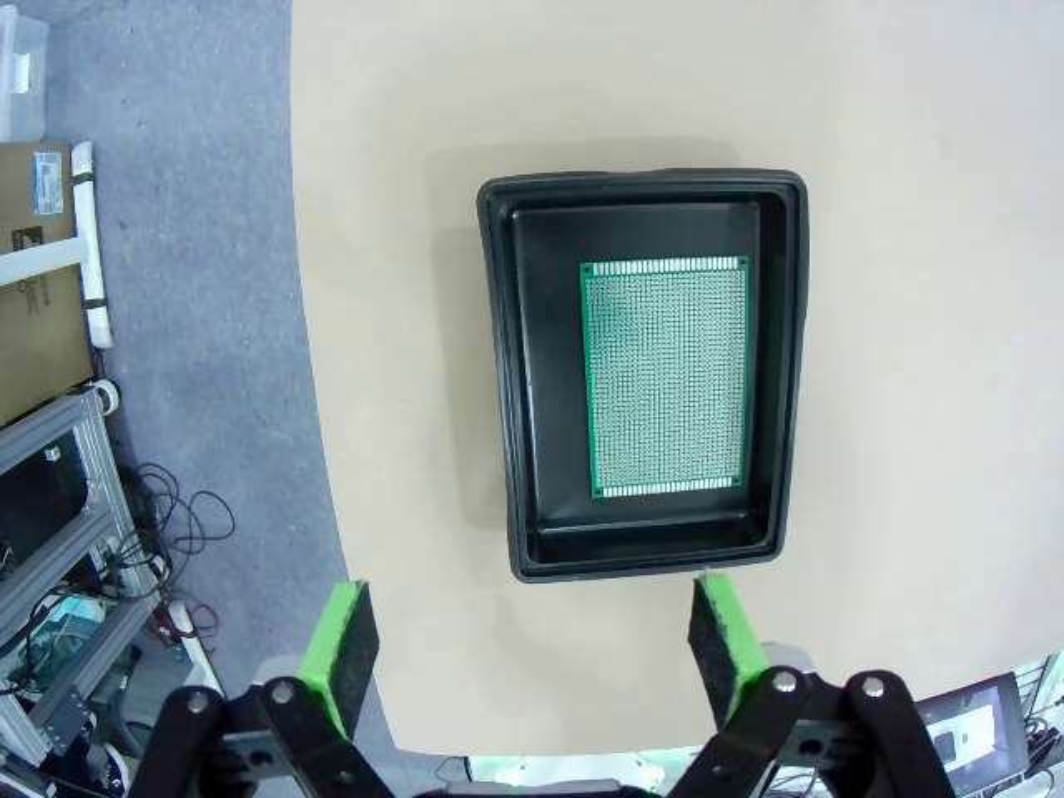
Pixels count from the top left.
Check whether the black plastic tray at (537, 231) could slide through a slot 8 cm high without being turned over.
yes

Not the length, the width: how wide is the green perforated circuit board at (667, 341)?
about 8.0 cm

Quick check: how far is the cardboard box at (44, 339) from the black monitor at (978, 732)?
about 179.8 cm

